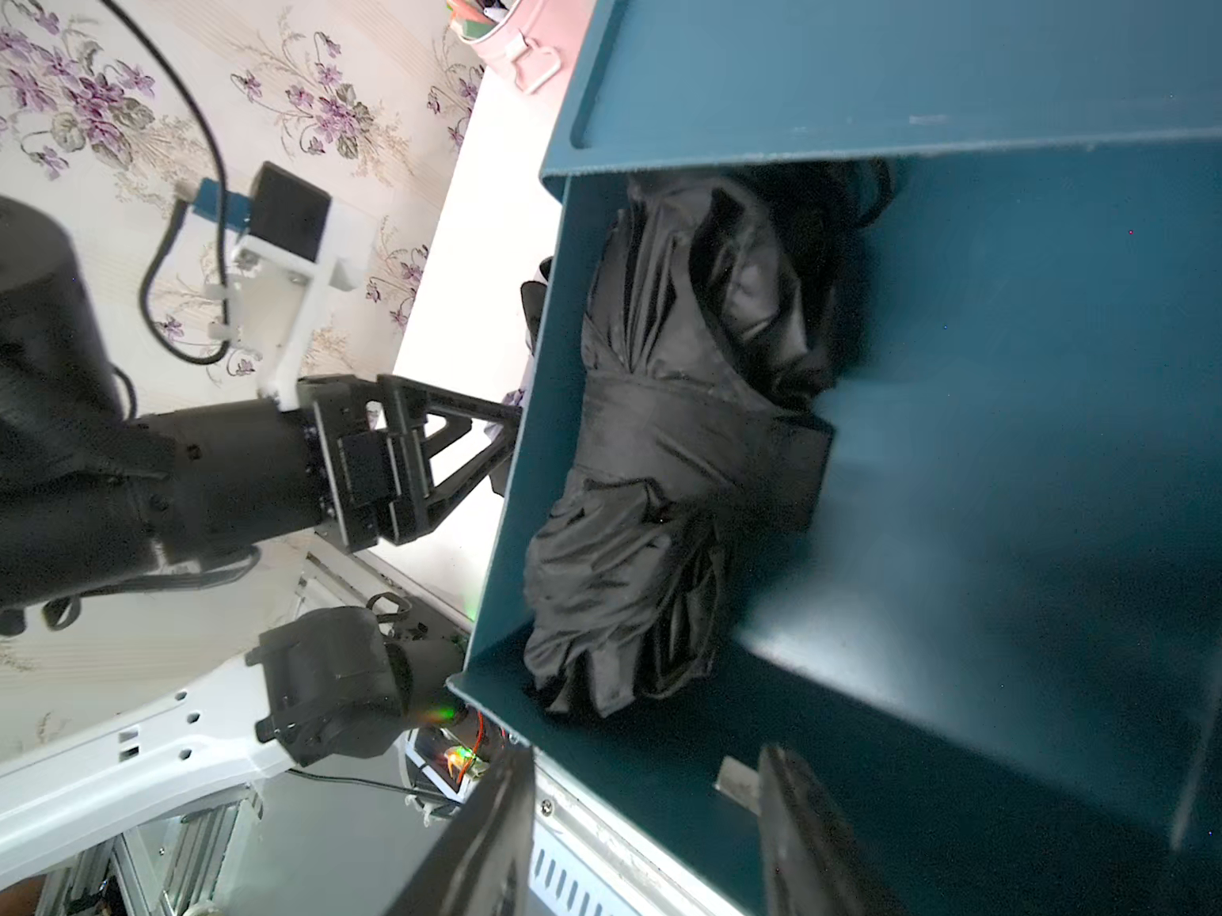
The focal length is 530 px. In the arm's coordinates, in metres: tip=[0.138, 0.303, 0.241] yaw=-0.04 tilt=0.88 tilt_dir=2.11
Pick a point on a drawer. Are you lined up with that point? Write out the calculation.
Drawer: pixel (1022, 412)
Where the gripper would land if it went straight down: (666, 764)
Gap right in the image ~ 0.067 m
Gap up in the image ~ 0.074 m
Image right, in the arm's axes = (cos(yaw), sin(yaw)) = (cos(-0.04), sin(-0.04)) = (0.999, -0.040)
Image up, in the arm's axes = (-sin(yaw), cos(yaw)) = (0.040, 0.999)
Move = gap right * image right + gap up * image up = 0.067 * (0.999, -0.040) + 0.074 * (0.040, 0.999) = (0.070, 0.071) m
Target = tip + move = (0.138, 0.303) + (0.070, 0.071) = (0.208, 0.374) m
Distance to move = sqrt(0.070**2 + 0.071**2) = 0.100 m
Lined up (within 0.02 m)? 0.100 >= 0.02, so no
